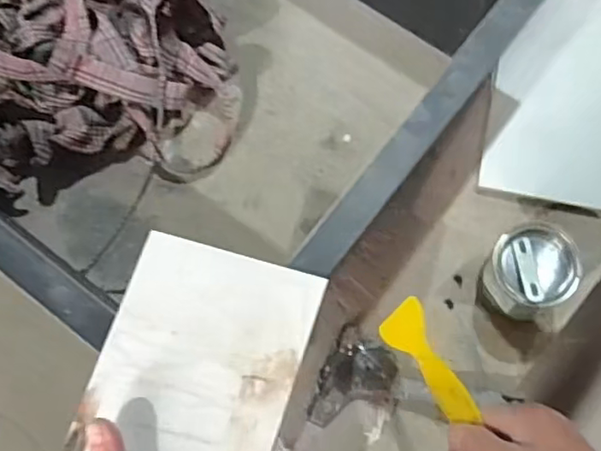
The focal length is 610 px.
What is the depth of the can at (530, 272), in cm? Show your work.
Endpoints: (480, 271), (582, 271)
True size: about 9.9 cm
Apparent size = 582 - 480 = 102 px
Distance = focal length * true size / apparent size = 610 * 9.9 / 102 = 59.2 cm
